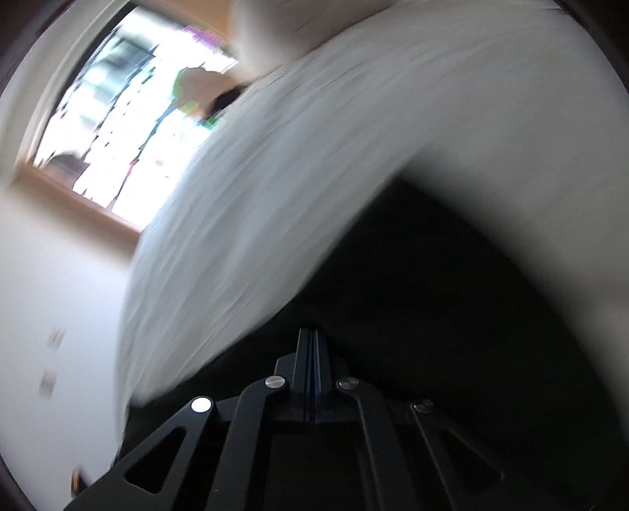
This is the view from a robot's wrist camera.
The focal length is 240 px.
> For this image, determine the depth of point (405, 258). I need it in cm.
I'd estimate 11.6 cm.
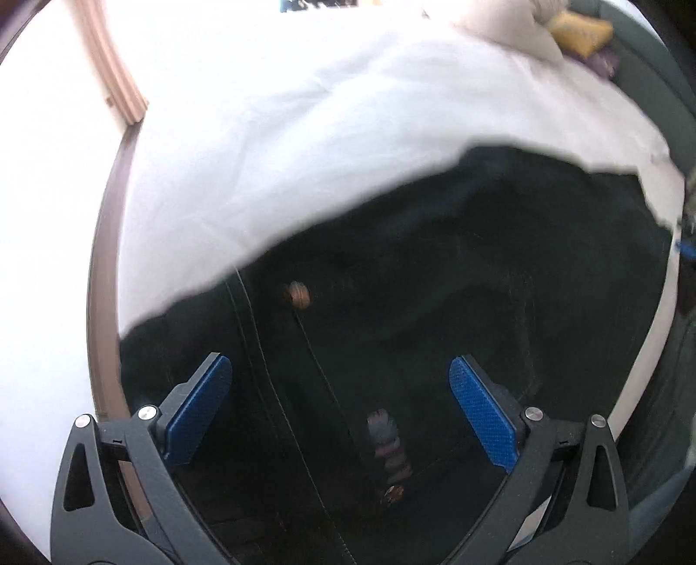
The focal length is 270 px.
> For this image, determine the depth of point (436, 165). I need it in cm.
I'd estimate 29.6 cm.
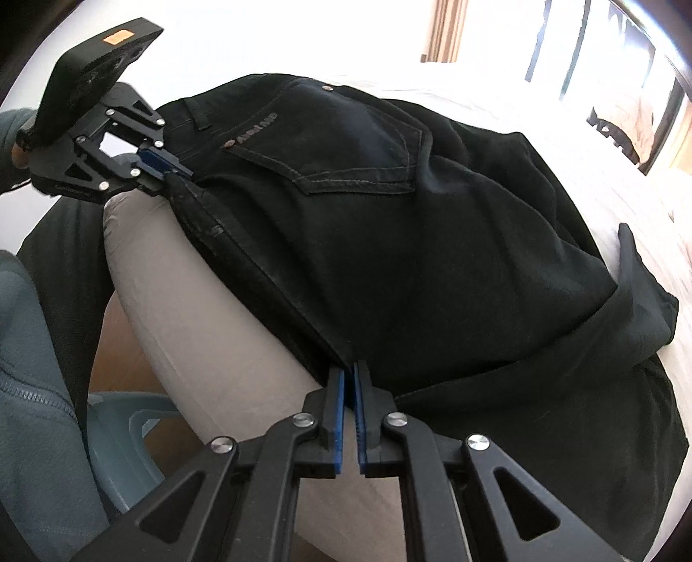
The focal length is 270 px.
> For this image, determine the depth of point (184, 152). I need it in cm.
I'd estimate 16.8 cm.
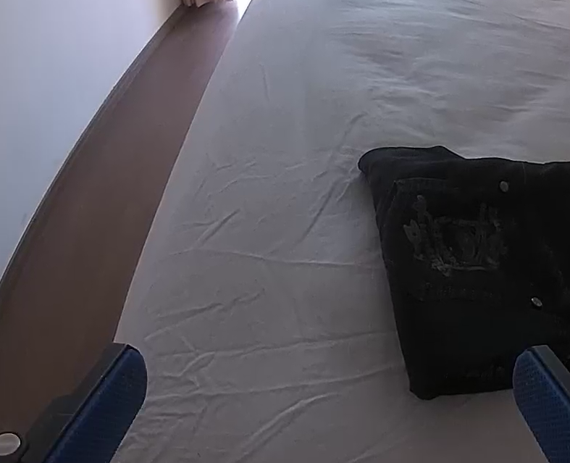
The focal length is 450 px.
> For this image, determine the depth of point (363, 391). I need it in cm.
I'd estimate 32.6 cm.
